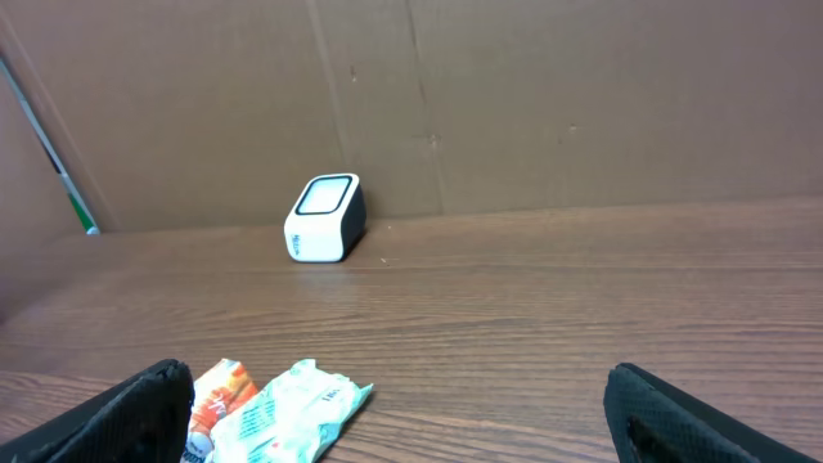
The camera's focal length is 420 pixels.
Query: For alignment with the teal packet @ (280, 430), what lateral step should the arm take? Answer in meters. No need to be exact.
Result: 0.09 meters left, more or less.
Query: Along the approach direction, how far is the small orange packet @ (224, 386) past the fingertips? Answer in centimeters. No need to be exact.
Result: 16 centimeters ahead.
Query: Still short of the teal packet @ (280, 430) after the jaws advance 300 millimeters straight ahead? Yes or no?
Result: no
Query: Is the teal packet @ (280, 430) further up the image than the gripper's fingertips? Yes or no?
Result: No.
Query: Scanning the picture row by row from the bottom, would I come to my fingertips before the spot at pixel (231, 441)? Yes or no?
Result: No.
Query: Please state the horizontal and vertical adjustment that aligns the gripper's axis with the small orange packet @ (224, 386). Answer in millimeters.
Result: You'd move 140 millimeters left and 168 millimeters down.
